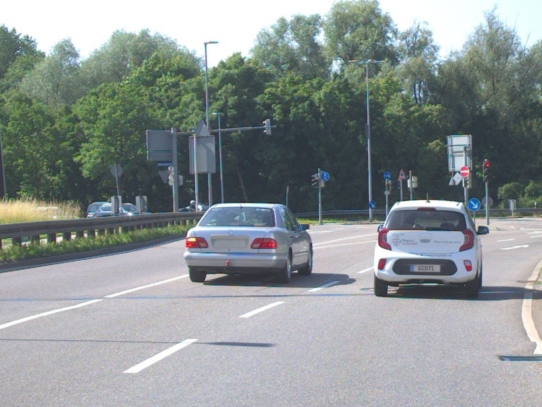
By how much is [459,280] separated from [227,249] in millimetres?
4671

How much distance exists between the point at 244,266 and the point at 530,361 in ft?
37.2

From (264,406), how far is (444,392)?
1.58 meters

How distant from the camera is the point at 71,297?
2206 cm

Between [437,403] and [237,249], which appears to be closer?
[437,403]

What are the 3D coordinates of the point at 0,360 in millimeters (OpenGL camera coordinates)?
(-2465, -1412, -13643)

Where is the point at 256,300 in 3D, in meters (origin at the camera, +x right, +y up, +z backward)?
(-0.21, -1.39, -21.49)

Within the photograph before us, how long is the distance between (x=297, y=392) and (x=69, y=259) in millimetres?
21692

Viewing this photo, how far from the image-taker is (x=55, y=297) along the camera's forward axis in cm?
2175

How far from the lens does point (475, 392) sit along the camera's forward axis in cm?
1176

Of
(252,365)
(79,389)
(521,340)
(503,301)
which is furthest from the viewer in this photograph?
(503,301)

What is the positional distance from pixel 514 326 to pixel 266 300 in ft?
16.0

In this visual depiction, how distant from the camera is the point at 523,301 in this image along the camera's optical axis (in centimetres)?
2165

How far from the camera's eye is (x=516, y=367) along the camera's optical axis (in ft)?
43.7

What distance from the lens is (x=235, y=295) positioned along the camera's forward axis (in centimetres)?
2239

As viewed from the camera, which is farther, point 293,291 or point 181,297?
point 293,291

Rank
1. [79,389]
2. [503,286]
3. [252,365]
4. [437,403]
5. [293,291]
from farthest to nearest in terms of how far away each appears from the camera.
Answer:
[503,286], [293,291], [252,365], [79,389], [437,403]

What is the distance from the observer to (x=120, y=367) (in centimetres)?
1301

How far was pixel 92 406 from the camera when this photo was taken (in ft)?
35.2

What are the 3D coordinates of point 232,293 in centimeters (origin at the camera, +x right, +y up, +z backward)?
(-59, -138, -2318)

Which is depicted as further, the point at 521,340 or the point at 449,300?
the point at 449,300

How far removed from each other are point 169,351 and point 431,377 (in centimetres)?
294

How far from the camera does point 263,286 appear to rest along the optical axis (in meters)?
24.8
